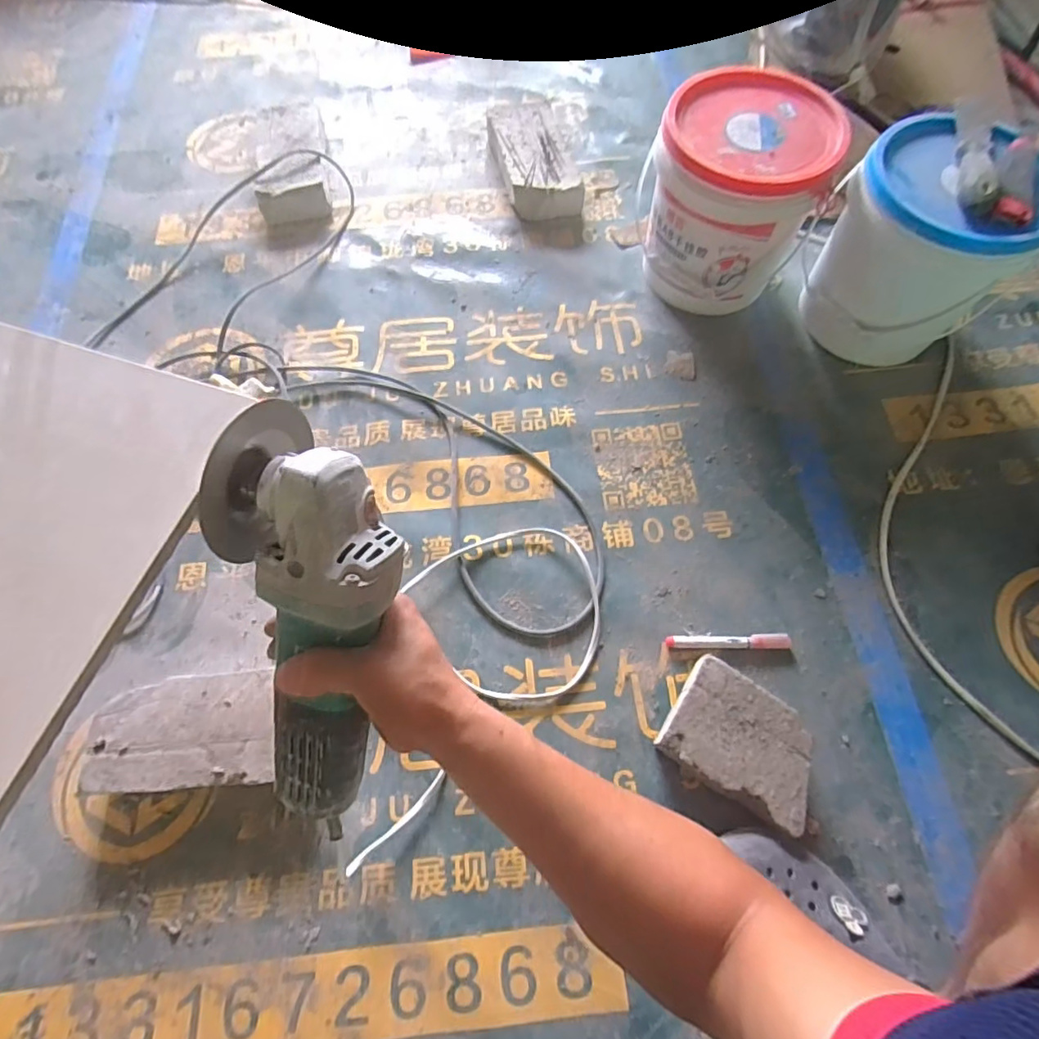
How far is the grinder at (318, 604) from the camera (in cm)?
33.9
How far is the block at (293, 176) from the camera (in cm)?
88.3
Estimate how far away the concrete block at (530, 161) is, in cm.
87.9
